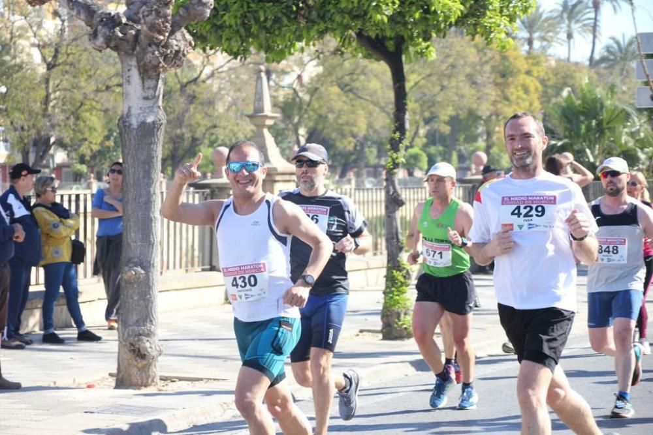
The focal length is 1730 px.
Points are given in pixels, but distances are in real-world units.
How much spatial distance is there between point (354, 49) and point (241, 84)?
5748 centimetres

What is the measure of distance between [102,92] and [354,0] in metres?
40.0

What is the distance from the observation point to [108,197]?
19.4m

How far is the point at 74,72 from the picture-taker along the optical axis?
176 feet

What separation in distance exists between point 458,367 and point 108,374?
3.12m

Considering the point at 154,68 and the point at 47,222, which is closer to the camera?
the point at 154,68

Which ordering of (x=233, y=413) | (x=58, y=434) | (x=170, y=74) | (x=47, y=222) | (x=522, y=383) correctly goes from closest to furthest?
(x=522, y=383) → (x=58, y=434) → (x=233, y=413) → (x=47, y=222) → (x=170, y=74)

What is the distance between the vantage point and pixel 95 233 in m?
21.9

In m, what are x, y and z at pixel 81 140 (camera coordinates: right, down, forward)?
(-8.93, -2.81, 63.20)

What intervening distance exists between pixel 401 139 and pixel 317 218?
23.2 feet

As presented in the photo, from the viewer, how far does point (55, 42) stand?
52.4 metres

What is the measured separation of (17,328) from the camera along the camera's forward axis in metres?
17.9

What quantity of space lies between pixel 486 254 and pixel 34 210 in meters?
10.2

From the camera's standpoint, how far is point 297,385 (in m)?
14.5

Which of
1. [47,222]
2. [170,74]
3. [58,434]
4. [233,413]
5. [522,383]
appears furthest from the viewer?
[170,74]

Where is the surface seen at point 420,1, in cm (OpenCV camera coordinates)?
(92, -213, 1706)

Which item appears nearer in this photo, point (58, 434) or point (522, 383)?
point (522, 383)

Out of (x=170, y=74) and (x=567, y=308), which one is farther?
(x=170, y=74)

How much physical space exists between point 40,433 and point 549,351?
12.4 ft

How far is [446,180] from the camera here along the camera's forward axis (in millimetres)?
13572

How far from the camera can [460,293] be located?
1335 centimetres

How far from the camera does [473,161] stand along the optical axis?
114 ft

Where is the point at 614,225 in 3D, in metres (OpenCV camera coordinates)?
(2.22, 0.06, 13.34)
